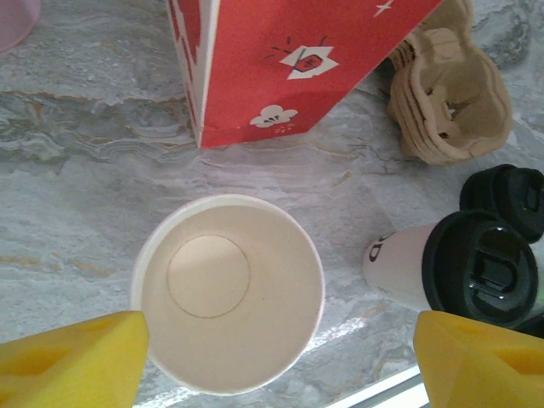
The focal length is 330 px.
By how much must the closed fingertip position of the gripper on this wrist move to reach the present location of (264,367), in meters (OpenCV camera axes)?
(-0.007, 0.041, 0.063)

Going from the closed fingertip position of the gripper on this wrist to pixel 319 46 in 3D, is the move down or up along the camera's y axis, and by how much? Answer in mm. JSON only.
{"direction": "up", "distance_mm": 118}

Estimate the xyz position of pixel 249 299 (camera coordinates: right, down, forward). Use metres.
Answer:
(-0.019, 0.068, 0.239)

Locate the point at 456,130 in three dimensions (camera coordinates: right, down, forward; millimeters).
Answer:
(188, -78, 347)

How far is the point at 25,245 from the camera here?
0.821ft

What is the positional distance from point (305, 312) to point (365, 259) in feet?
0.55

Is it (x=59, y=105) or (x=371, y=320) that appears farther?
(x=371, y=320)

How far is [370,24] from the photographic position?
164 mm

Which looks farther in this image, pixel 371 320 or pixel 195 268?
pixel 371 320

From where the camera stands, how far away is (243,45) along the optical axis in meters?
0.15

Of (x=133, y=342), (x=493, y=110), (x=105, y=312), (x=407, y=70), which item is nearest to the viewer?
(x=133, y=342)

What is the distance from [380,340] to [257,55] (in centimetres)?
28.2

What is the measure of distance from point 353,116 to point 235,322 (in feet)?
0.78

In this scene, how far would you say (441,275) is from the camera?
218 mm

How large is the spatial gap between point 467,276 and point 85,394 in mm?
213

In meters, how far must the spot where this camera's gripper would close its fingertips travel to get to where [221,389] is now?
0.07

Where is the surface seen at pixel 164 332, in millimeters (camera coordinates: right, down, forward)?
(-54, 62, 159)

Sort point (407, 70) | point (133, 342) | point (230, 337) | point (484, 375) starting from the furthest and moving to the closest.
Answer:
point (407, 70)
point (230, 337)
point (133, 342)
point (484, 375)

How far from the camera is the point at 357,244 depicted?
329mm

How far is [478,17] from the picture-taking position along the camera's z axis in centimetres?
42.0

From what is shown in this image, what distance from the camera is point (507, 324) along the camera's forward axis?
0.21 meters

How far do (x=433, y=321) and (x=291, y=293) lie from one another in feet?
0.35

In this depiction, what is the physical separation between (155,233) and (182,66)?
0.683ft

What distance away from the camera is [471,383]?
2.64 inches

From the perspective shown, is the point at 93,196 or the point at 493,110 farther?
the point at 493,110

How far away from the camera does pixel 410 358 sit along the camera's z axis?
330mm

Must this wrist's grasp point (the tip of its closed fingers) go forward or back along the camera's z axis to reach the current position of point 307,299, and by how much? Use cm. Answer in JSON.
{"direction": "forward", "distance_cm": 7.5}
